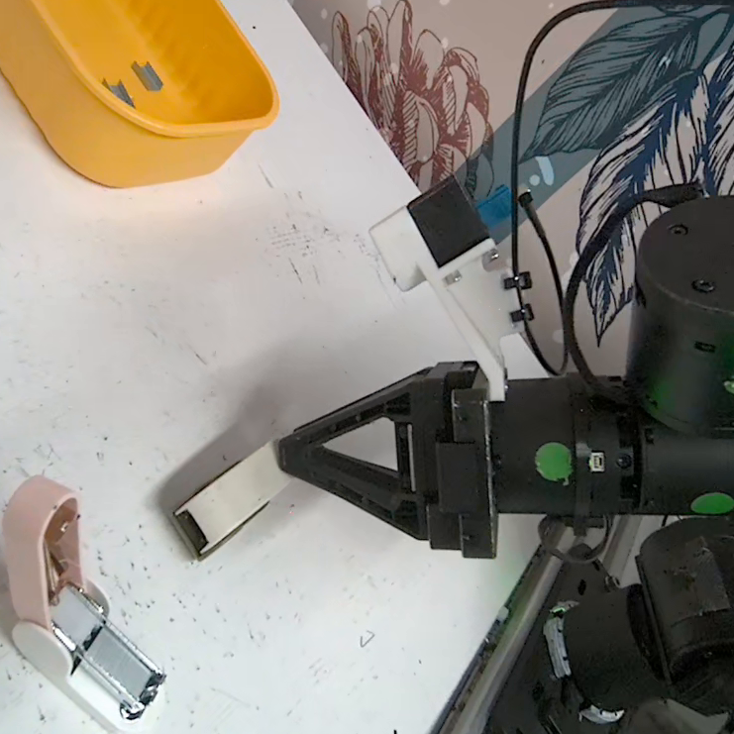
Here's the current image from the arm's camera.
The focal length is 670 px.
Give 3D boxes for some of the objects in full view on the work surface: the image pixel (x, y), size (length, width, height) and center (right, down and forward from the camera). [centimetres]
1. pink and white stapler: [64, 628], [8.8, 2.7, 7.0], [-10.3, 8.4, 23.5] cm

